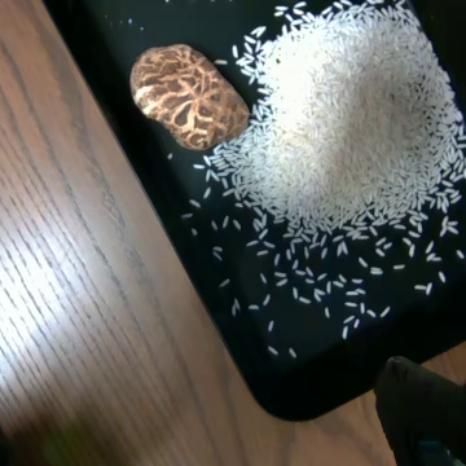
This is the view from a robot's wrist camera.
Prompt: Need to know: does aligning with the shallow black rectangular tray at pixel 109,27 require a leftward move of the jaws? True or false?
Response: True.

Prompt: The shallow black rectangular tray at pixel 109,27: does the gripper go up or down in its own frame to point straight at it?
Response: Up.

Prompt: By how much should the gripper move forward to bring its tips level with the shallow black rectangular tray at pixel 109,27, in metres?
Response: 0.183 m.

